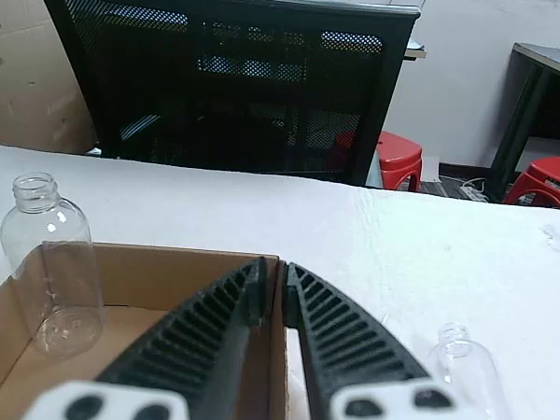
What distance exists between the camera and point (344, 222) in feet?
1.350

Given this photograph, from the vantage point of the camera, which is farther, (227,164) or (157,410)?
(227,164)

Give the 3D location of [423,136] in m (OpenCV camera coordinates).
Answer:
(0.733, -0.375, 2.130)

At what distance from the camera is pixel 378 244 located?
1.270 feet

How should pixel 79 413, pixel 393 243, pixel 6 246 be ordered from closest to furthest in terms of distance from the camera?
pixel 79 413
pixel 6 246
pixel 393 243

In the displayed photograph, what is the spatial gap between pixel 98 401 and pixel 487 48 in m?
2.204

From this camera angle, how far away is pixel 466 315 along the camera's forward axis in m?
0.319

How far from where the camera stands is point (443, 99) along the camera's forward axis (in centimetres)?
201.8

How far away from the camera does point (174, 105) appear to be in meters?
0.597

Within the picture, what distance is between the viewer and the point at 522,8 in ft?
5.932

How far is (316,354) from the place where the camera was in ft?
0.302

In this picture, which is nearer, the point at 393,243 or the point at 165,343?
the point at 165,343

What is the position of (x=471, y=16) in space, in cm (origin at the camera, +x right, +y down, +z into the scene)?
(84.5, -85.3, 182.7)

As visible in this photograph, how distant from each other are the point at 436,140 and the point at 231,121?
177.9 cm

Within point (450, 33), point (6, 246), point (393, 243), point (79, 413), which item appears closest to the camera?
point (79, 413)

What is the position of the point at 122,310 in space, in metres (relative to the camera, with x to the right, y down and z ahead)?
(-0.104, 0.067, 0.285)

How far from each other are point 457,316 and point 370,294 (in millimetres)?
67

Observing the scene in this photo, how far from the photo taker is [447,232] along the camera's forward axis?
1.359ft

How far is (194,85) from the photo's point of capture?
56.3cm

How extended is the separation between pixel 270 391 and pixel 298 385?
2.1 centimetres

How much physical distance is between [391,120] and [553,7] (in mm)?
831

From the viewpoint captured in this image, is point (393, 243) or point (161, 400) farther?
point (393, 243)

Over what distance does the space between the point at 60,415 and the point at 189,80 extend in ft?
1.755
